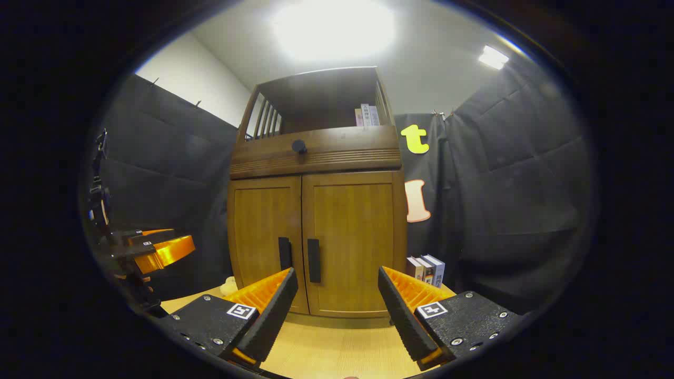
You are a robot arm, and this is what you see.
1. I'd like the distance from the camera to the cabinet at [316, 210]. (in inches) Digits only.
17.1
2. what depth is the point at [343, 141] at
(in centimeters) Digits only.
45.4
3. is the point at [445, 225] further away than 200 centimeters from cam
no
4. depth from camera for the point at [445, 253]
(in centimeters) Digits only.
87.8
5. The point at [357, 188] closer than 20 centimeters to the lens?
no
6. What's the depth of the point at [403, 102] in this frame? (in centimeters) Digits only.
120.6
